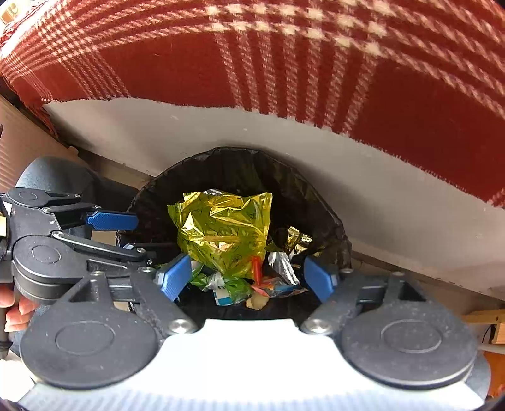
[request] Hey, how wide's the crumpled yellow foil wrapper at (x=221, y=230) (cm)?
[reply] 13 cm
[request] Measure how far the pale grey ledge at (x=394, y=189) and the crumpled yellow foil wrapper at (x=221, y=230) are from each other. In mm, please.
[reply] 242 mm
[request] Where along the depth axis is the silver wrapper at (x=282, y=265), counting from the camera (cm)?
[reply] 35 cm
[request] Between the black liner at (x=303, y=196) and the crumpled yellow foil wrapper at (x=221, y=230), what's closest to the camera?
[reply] the black liner
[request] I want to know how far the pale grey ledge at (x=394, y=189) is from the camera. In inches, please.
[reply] 10 in
